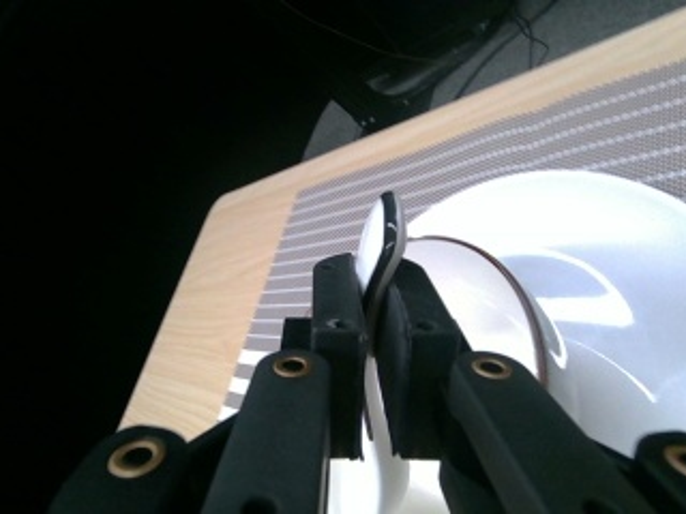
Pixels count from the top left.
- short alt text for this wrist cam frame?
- Black gripper over glossy white dishware
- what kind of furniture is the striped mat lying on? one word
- table
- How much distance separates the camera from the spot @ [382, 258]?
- 3.6 inches.
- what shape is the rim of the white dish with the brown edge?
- round, curved
